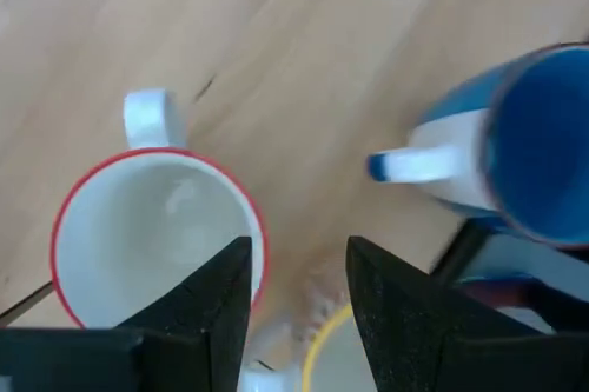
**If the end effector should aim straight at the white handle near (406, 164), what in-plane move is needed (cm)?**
Right: 5.8 cm, up: 0.3 cm

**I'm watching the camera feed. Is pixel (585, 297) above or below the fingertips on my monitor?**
Below

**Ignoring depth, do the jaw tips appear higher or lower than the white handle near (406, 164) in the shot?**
Lower

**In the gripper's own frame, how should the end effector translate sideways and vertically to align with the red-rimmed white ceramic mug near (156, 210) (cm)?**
Left: 8.1 cm, down: 4.7 cm

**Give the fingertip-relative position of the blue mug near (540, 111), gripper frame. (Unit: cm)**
Right: 13.2 cm, up: 2.5 cm, forward: 9.9 cm

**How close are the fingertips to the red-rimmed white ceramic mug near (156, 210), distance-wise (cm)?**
16.5 cm

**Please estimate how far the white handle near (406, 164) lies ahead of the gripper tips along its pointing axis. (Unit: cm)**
7.7 cm

